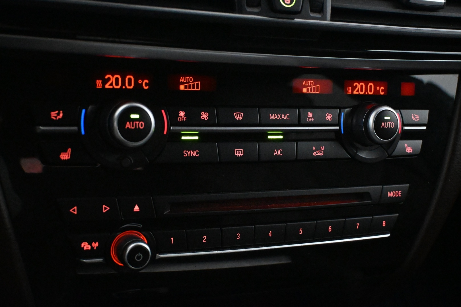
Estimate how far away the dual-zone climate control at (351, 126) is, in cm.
36.2
